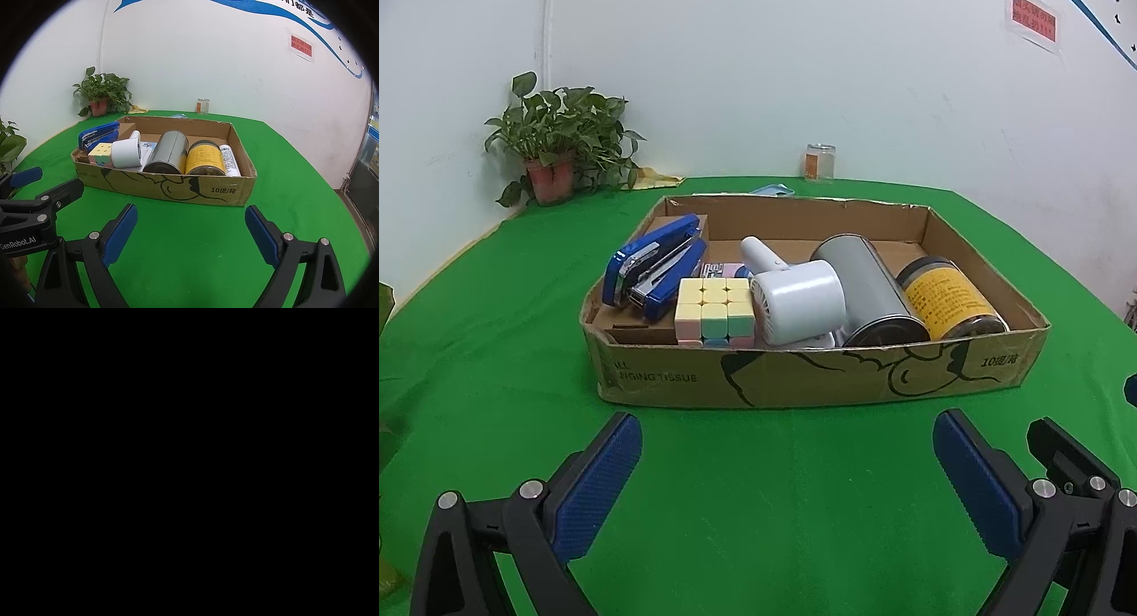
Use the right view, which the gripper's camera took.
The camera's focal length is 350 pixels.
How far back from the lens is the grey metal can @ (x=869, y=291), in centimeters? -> 31.9
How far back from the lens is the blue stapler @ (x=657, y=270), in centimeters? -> 33.8
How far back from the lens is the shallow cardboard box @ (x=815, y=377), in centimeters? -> 28.4
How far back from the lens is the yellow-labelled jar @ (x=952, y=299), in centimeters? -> 30.3
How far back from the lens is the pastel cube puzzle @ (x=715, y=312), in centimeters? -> 27.4
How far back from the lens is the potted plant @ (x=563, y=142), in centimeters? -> 73.9
